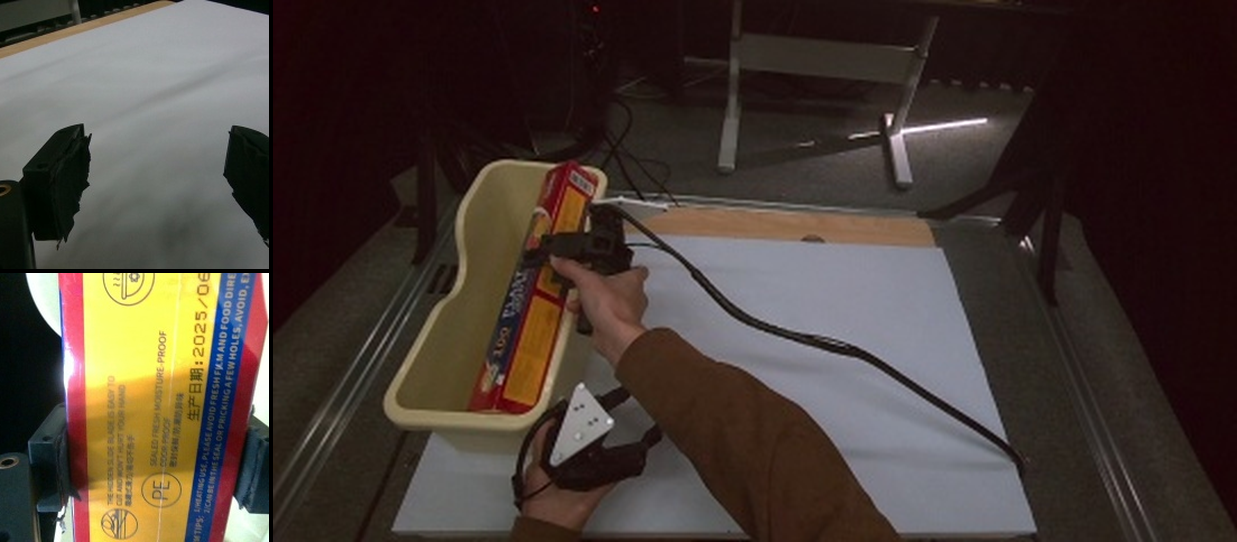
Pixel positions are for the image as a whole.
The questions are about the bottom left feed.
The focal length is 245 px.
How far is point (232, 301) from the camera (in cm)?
6.6
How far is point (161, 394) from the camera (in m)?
0.07
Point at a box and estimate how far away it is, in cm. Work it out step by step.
Location: (158, 407)
Opposite edges: (66, 407), (249, 407)
Size in pixels = 249 - 66 = 183 px
Real size ~ 5.8 cm
Depth = focal length * real size / size in pixels = 245 * 5.8 / 183 = 7.8 cm
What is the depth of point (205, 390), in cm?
7.4
